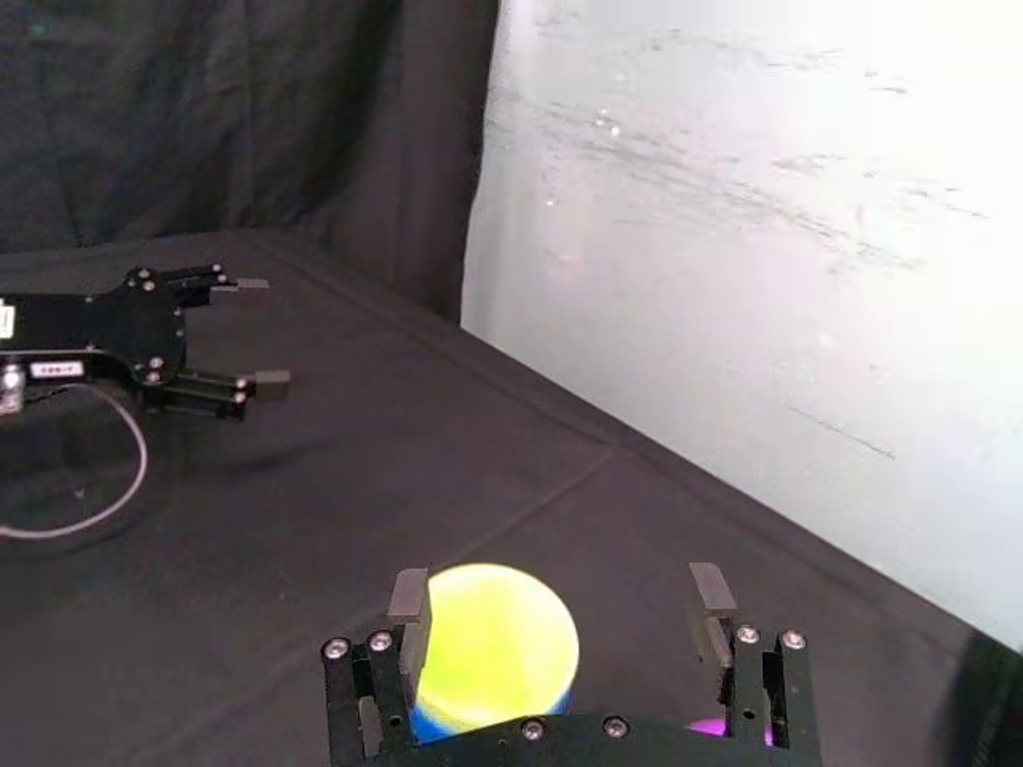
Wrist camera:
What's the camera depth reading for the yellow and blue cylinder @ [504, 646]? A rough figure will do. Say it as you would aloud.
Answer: Two hundred eighteen millimetres.
